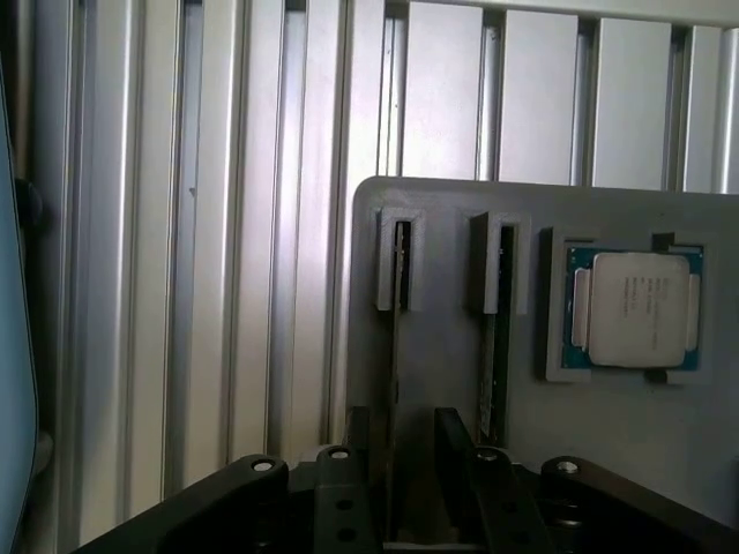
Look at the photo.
**The slatted tabletop @ <231, 231> is less than 40cm from camera, true? (yes/no)**
yes

**How far back from the lens is point <98, 450>? Report lengths in cm. Reply in plain English.**
The depth of point <98, 450> is 18.0cm.

**Depth of the grey holder @ <449, 219> from the viewer? Report lengths in cm. Reply in plain English.**
Looking through the camera, the grey holder @ <449, 219> is about 17.7cm away.

**What's the camera depth reading for the CPU @ <634, 305>? Report lengths in cm. Reply in plain English.**
The camera is separated from the CPU @ <634, 305> by 16.7cm.

**Estimate the true distance between the ram @ <398, 302> and the grey holder @ <449, 219>. Report lengths in cm. Reply in plain English.**
The distance from the ram @ <398, 302> to the grey holder @ <449, 219> is 4.4cm.

**What's the distance from my viewpoint to point <370, 266>? Report lengths in cm. Reply in plain English.**
In camera coordinates, point <370, 266> has a depth of 17.6cm.

